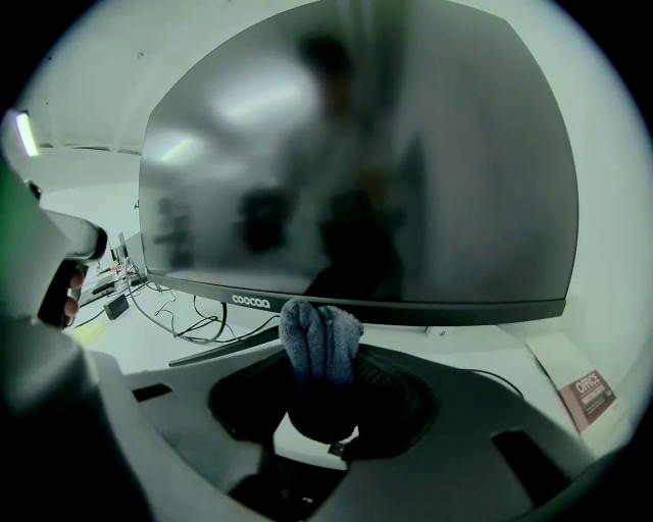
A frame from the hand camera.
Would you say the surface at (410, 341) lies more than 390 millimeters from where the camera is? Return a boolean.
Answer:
false
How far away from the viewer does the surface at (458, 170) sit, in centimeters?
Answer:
8.8 centimeters
